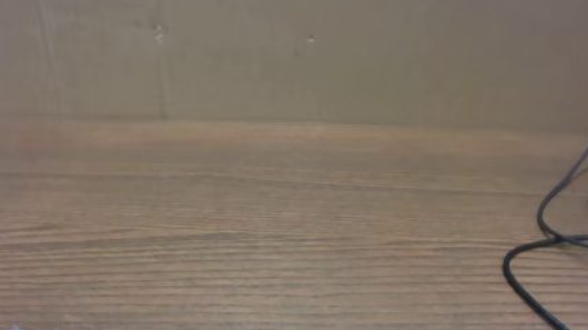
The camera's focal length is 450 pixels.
How much extra depth does pixel (516, 95) have over pixel (554, 174), in centimetres? Leave out the unit. Answer: 9.2
What is the Euclidean distance between pixel (86, 24) and pixel (177, 323), in centimetres? Leave out the unit. Answer: 43.7
So how far is pixel (89, 47) from pixel (482, 53), in centimetres? Leave out the unit. Answer: 50.3
Is pixel (177, 323) further away from the camera than pixel (141, 167)? (Y/N) Answer: N.
